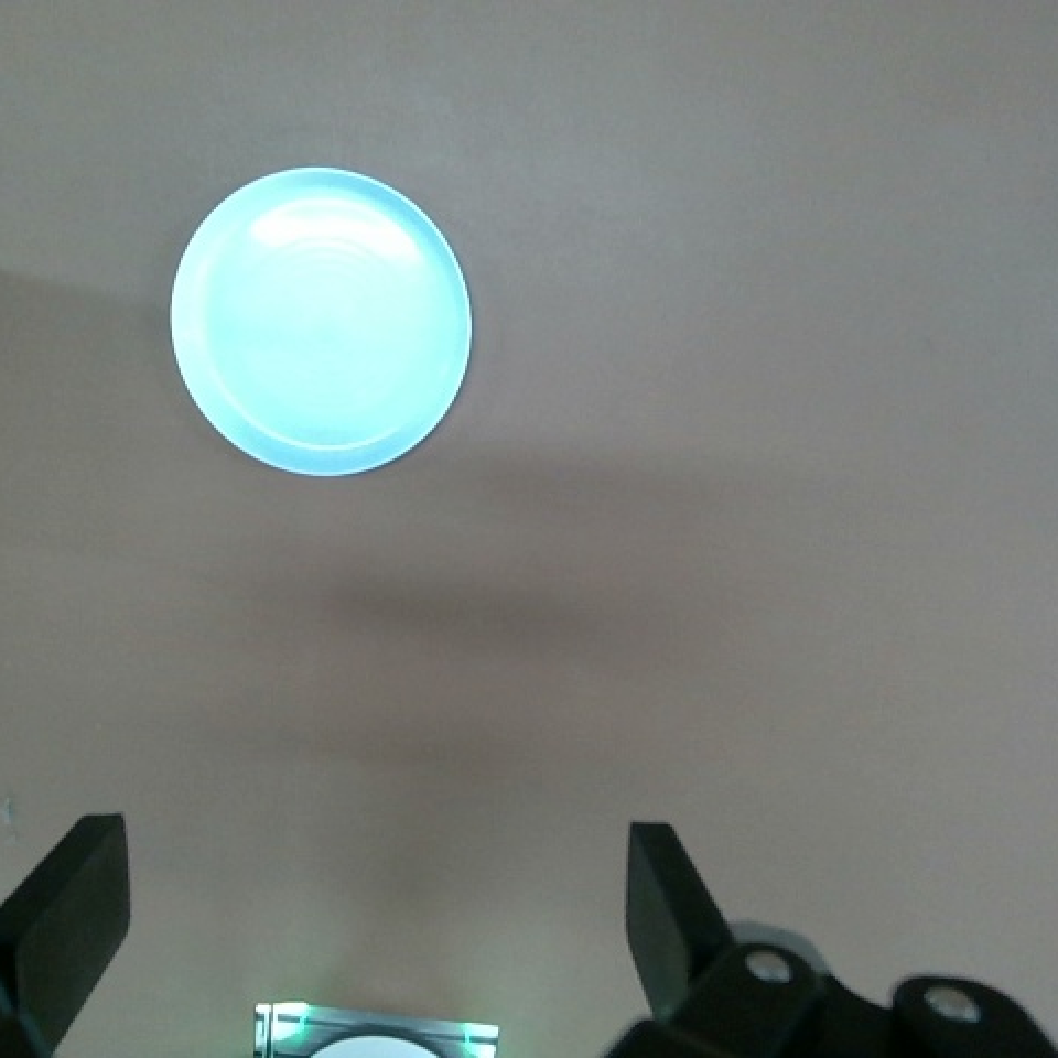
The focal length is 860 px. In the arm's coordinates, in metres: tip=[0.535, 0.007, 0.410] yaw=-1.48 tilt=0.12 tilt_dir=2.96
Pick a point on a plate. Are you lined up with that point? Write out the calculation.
Plate: pixel (320, 303)
Where the gripper would land: (439, 477)
Error right in the image ≈ -0.073 m
Error up in the image ≈ 0.113 m
Image right, in the arm's axes = (cos(yaw), sin(yaw)) = (cos(-1.48), sin(-1.48)) = (0.091, -0.996)
Image up, in the arm's axes = (-sin(yaw), cos(yaw)) = (0.996, 0.091)
Move = error right · image right + error up · image up = -0.073 · (0.091, -0.996) + 0.113 · (0.996, 0.091) = (0.106, 0.083) m
New position = tip + move = (0.535, 0.007) + (0.106, 0.083) = (0.641, 0.090) m
Distance to move = √(0.106² + 0.083²) = 0.135 m
Lined up (within 0.02 m)? 0.135 ≥ 0.02, so no
